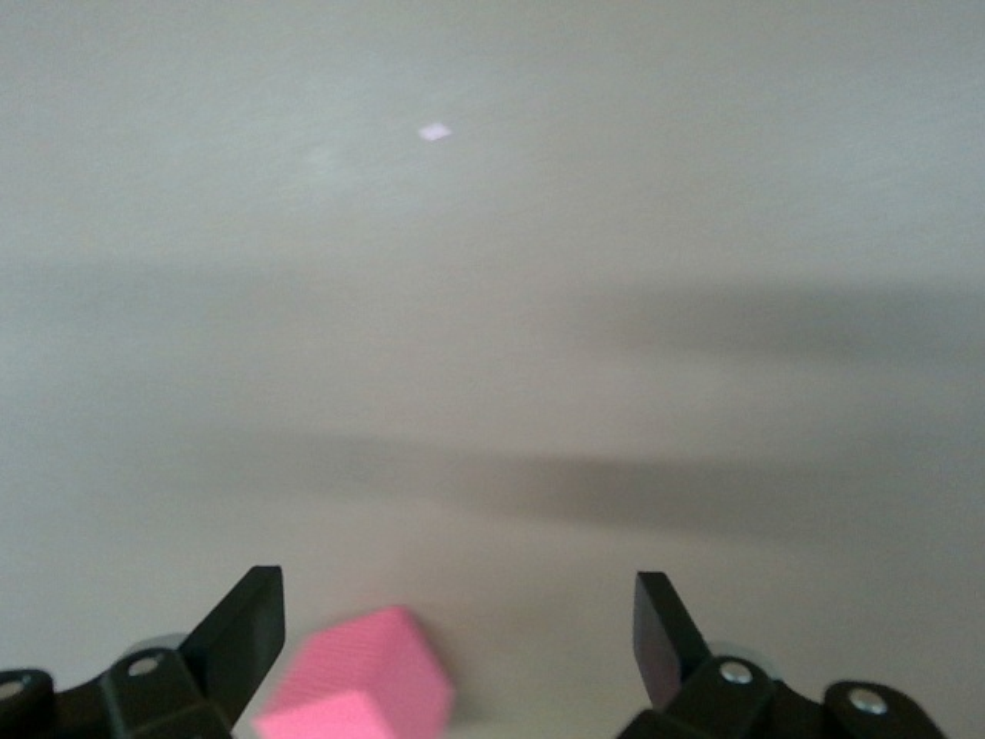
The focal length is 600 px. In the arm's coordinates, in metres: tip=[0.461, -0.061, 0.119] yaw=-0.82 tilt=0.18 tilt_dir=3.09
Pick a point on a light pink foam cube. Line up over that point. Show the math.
Light pink foam cube: at (367, 678)
Going straight down, the gripper lands at: (509, 451)
Error right in the image ≈ -0.059 m
Error up in the image ≈ -0.091 m
Image right, in the arm's axes = (cos(yaw), sin(yaw)) = (cos(-0.82), sin(-0.82)) = (0.682, -0.731)
Image up, in the arm's axes = (-sin(yaw), cos(yaw)) = (0.731, 0.682)
Move = error right × image right + error up × image up = -0.059 × (0.682, -0.731) + (-0.091) × (0.731, 0.682) = (-0.107, -0.019) m
Goal = tip + move = (0.461, -0.061) + (-0.107, -0.019) = (0.354, -0.080) m
Distance to move = √((-0.107)² + (-0.019)²) = 0.109 m
Lined up already (within 0.02 m)? 0.109 ≥ 0.02, so no
